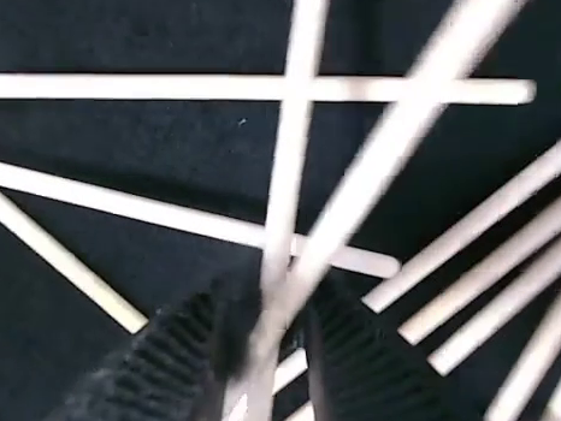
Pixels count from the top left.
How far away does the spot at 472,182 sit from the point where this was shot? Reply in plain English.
Looking through the camera, the spot at 472,182 is about 0.143 m away.

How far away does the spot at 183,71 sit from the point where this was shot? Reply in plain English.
Looking through the camera, the spot at 183,71 is about 0.141 m away.

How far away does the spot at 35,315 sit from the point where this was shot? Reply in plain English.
Looking through the camera, the spot at 35,315 is about 0.174 m away.

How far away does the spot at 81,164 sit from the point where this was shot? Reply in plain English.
Looking through the camera, the spot at 81,164 is about 0.155 m away.

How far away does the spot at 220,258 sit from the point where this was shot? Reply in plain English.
Looking through the camera, the spot at 220,258 is about 0.160 m away.

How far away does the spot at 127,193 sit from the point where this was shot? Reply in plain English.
Looking through the camera, the spot at 127,193 is about 0.156 m away.

